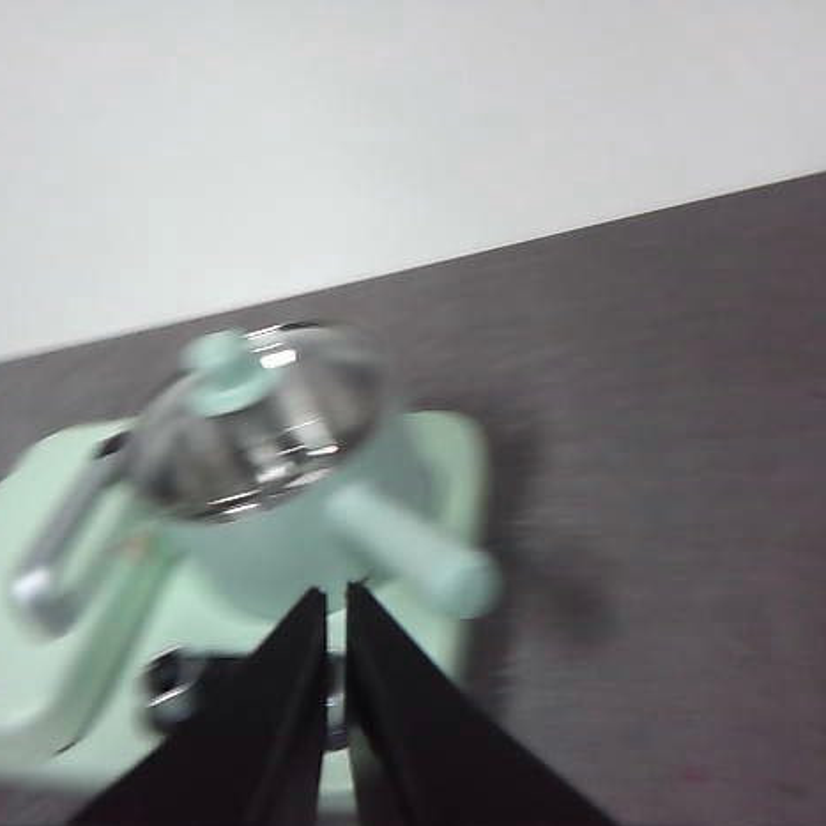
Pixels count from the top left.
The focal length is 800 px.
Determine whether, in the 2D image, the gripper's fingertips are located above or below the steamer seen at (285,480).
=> below
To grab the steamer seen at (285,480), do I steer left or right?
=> left
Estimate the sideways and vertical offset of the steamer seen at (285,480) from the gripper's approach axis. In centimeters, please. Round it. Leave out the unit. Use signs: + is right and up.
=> (-2, -8)
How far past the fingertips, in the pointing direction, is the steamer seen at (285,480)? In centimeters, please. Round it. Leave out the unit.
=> 23
